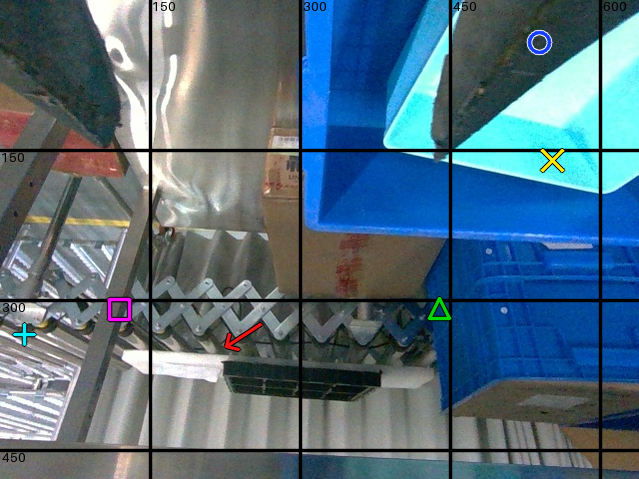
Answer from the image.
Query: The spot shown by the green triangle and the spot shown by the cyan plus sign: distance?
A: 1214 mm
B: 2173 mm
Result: A: 1214 mm
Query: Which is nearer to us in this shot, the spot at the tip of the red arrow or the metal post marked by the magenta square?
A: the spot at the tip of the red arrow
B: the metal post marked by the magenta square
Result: B: the metal post marked by the magenta square
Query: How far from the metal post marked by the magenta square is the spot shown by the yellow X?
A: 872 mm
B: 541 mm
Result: A: 872 mm
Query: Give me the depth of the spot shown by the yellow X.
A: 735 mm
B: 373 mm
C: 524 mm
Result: C: 524 mm
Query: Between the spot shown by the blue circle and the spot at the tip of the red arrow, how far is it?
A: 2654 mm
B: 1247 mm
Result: B: 1247 mm
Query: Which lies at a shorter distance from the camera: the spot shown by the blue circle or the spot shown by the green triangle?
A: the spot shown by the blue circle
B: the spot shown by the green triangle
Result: A: the spot shown by the blue circle
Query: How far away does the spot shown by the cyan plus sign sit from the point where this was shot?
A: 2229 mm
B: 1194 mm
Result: B: 1194 mm
